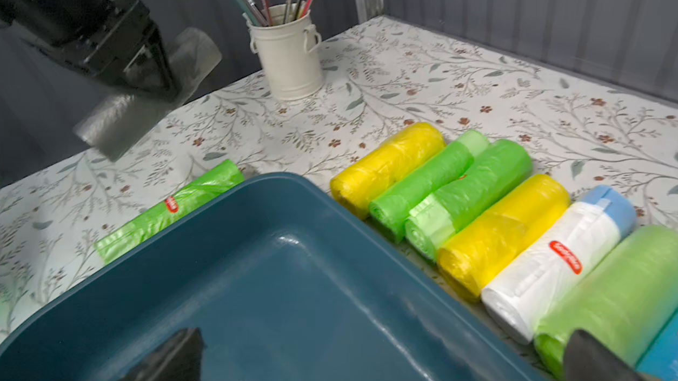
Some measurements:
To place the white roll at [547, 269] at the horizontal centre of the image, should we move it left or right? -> left
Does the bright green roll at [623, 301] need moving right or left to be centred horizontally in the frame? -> left
